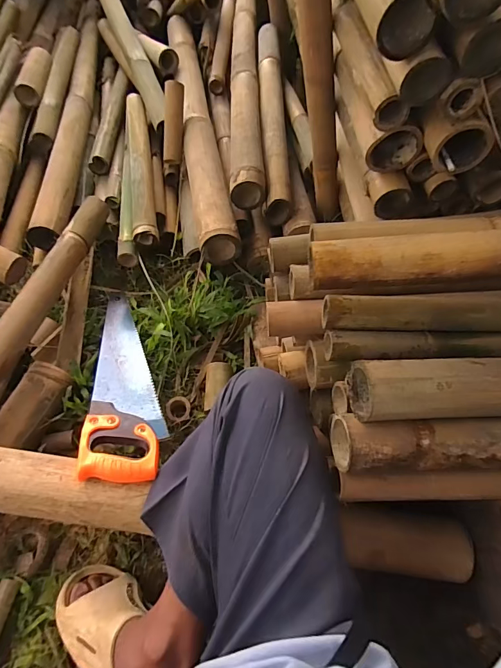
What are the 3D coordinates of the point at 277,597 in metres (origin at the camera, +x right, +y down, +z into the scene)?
(0.029, 0.280, 0.414)

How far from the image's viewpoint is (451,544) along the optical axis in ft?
1.94

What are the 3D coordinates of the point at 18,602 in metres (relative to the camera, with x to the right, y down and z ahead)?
(-0.355, 0.410, 0.596)

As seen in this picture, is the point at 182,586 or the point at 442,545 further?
the point at 442,545

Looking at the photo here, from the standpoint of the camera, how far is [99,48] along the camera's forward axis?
130.8 centimetres

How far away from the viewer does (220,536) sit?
1.544 ft

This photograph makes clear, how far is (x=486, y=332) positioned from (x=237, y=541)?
0.41 metres

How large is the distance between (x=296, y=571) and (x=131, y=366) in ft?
1.55

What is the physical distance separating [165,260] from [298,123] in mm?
527

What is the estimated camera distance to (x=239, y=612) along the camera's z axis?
1.340ft

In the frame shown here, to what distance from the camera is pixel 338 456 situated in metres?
0.48

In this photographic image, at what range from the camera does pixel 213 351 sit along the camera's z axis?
0.83 m

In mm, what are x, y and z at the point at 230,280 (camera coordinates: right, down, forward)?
(-47, -128, 930)

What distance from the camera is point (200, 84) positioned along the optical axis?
1.11m

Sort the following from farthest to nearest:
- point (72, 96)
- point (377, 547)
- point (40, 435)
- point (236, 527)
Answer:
point (72, 96)
point (40, 435)
point (377, 547)
point (236, 527)

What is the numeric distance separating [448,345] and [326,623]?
353mm

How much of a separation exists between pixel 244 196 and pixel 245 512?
0.70 m

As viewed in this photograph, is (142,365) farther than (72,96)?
No

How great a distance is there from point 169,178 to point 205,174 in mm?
188

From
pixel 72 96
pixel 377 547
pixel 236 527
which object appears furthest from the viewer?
pixel 72 96

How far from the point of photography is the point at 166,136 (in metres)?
1.02

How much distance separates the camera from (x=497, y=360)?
462 mm

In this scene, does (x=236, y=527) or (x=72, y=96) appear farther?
(x=72, y=96)
